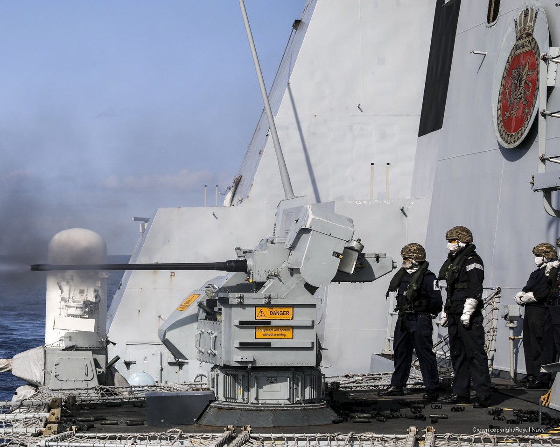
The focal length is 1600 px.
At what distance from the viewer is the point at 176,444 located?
10352 millimetres

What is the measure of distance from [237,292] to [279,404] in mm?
1330

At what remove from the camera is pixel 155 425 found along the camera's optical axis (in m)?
12.2

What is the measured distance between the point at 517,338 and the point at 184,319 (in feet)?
14.0

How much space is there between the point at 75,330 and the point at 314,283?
14.3 meters

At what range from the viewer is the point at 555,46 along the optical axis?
16.8 meters

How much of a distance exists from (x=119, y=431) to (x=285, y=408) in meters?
1.43

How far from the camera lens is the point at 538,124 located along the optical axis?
16406mm

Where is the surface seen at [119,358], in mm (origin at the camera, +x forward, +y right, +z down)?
(26297, -2648, 2217)

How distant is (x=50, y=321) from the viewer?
27594 millimetres

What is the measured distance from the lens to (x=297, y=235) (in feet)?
41.1

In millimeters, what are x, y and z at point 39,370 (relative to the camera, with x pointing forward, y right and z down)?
(26609, -4009, 2454)

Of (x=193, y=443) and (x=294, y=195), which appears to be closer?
(x=193, y=443)

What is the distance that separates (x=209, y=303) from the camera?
13.7 m

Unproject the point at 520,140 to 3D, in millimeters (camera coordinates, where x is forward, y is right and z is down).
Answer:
(17812, 2684, -924)

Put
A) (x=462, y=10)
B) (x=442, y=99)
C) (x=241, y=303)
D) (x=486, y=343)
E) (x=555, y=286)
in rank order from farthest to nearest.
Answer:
1. (x=442, y=99)
2. (x=462, y=10)
3. (x=486, y=343)
4. (x=555, y=286)
5. (x=241, y=303)

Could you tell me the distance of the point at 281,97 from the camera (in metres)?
28.6

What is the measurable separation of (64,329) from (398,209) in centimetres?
610

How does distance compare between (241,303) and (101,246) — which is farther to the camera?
(101,246)

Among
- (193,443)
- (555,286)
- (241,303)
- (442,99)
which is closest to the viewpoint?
(193,443)

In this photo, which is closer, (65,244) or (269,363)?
(269,363)

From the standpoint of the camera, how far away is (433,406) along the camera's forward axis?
539 inches

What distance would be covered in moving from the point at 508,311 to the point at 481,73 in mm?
4390
